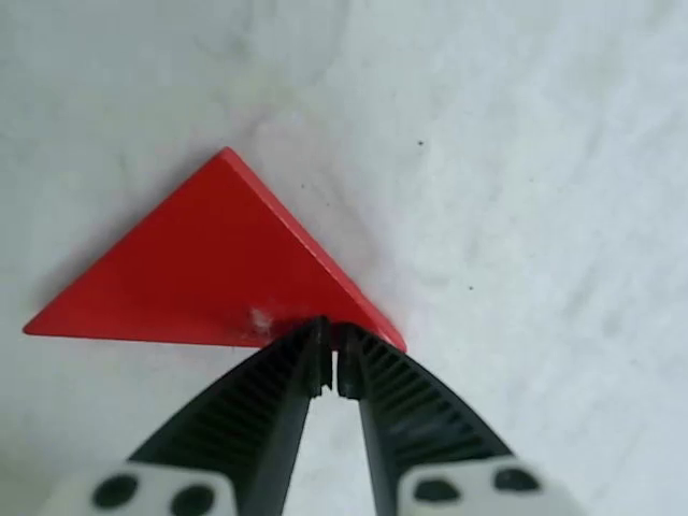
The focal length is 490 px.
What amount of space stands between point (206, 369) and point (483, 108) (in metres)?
0.10

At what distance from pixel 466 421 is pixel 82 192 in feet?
0.33

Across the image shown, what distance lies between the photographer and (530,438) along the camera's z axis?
0.14 m

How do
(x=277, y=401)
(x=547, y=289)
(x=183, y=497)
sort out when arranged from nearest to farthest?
(x=183, y=497), (x=277, y=401), (x=547, y=289)

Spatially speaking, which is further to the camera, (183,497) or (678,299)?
(678,299)

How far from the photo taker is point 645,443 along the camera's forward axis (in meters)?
0.15

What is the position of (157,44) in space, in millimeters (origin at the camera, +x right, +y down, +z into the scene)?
(-40, -46, 109)

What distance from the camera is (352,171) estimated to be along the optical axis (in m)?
0.12

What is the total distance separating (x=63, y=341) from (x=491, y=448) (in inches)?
4.30

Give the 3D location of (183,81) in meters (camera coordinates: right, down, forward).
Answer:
(-0.035, -0.039, 0.111)

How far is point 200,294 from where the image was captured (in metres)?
0.12

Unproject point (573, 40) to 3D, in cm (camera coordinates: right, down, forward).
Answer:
(5.4, -4.8, 11.2)

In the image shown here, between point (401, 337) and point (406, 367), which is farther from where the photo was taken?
point (401, 337)

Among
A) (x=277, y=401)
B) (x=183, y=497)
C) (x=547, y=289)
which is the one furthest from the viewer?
(x=547, y=289)

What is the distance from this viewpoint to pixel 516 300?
0.13 m

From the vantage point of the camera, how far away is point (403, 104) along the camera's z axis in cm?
11.5

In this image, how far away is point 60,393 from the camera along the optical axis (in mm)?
134

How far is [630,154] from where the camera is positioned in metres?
0.12

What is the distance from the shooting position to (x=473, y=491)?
73 mm

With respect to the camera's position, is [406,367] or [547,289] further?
[547,289]

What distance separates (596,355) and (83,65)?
0.15m

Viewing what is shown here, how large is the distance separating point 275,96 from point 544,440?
124 mm

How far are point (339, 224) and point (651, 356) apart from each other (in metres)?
0.10
